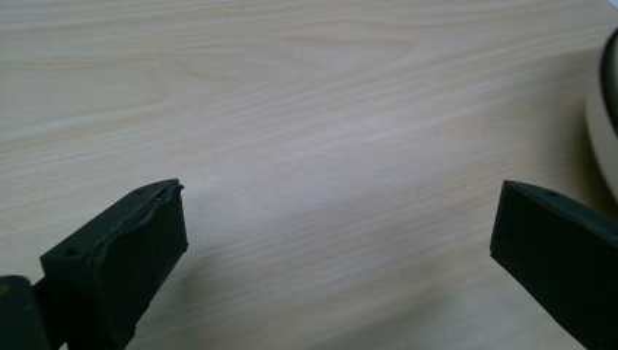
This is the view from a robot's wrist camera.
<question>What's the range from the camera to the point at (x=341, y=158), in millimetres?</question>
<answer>128 millimetres</answer>
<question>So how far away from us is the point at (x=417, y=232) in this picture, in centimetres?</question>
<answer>11.4 centimetres</answer>
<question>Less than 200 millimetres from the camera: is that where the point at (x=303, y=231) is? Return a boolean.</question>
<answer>true</answer>
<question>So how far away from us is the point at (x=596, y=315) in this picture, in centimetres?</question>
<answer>6.1 centimetres</answer>
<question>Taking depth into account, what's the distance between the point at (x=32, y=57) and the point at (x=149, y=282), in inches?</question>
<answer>5.5 inches</answer>
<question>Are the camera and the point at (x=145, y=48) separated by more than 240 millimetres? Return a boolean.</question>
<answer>false</answer>
